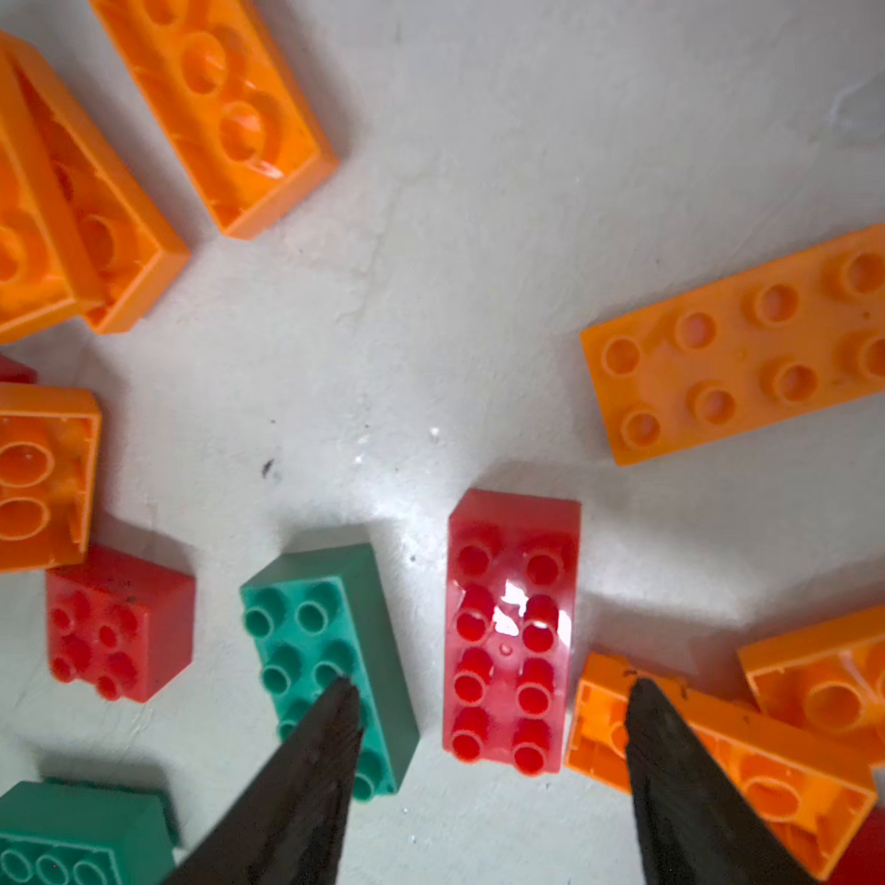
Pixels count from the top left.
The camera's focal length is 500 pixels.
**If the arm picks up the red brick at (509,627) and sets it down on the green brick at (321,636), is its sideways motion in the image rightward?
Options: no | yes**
no

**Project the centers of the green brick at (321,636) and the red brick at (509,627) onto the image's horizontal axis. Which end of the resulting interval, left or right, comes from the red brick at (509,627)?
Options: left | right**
right

